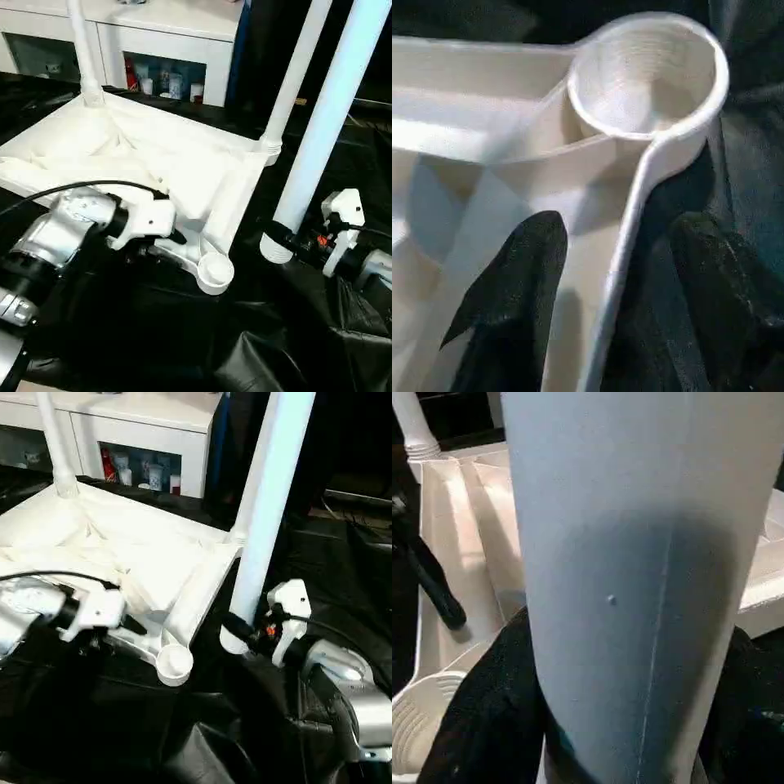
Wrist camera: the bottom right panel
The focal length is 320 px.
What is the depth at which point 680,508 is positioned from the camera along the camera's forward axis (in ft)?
0.148

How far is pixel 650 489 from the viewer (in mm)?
44

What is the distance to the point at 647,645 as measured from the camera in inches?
2.15

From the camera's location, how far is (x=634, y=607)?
5.2 centimetres

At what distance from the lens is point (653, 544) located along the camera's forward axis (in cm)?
4.7

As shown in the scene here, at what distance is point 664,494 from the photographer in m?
0.044
